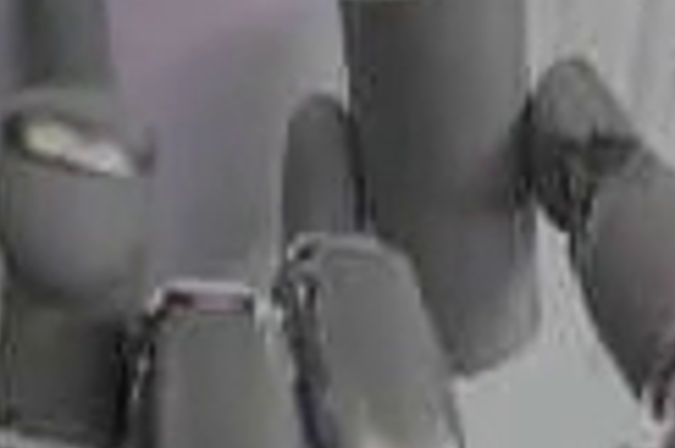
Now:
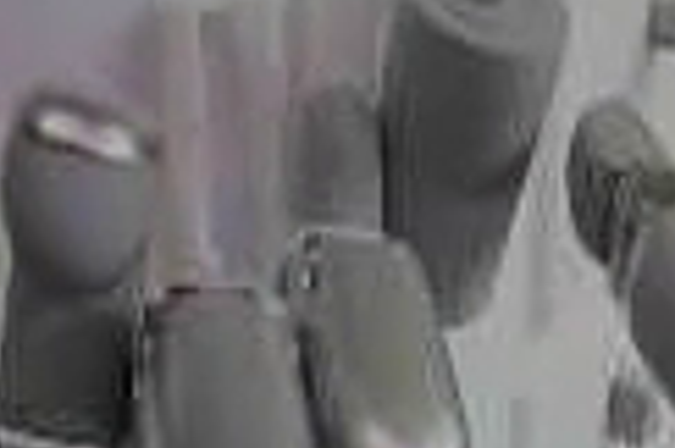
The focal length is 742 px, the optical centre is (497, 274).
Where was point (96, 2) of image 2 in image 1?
out of view
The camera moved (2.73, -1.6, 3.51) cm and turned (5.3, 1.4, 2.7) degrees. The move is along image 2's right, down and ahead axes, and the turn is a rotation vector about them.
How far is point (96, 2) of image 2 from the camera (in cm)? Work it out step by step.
Same point in image 1: out of view, so can't triangulate
Depth ≈ 11.3 cm
